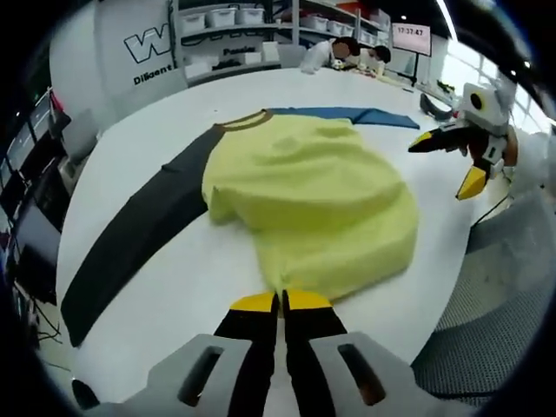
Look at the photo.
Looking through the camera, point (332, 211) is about 15.8 centimeters away.
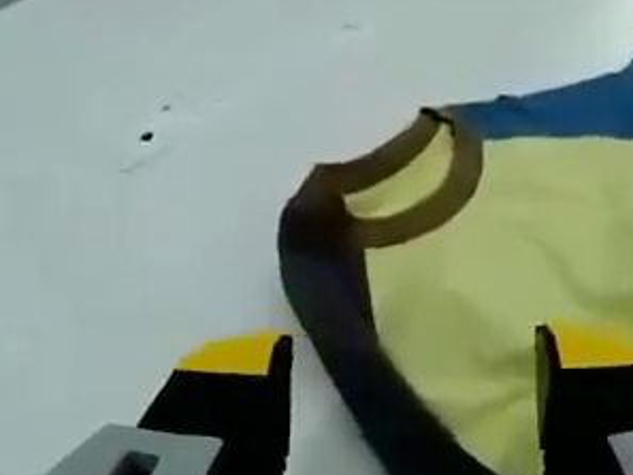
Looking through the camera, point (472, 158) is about 25.6 centimeters away.
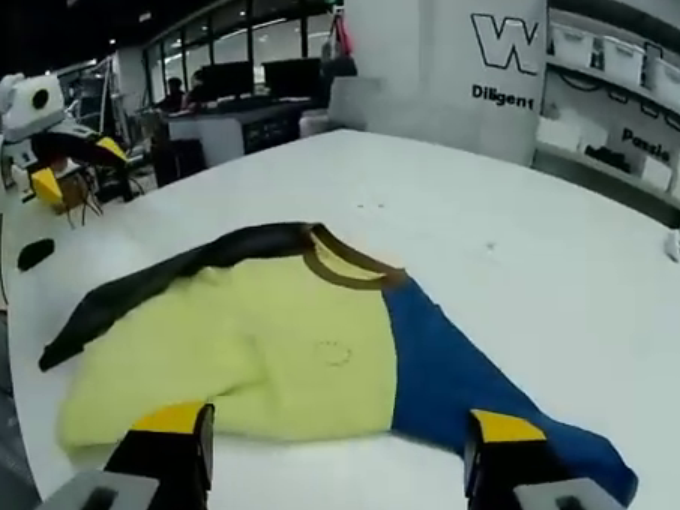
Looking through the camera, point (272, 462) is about 18.4 centimeters away.
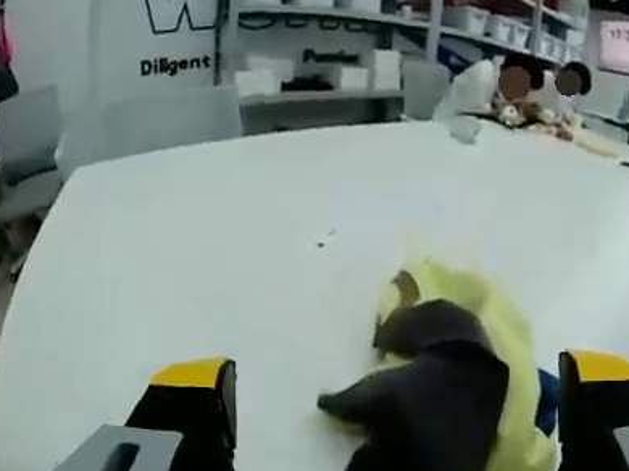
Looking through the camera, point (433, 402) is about 16.4 centimeters away.
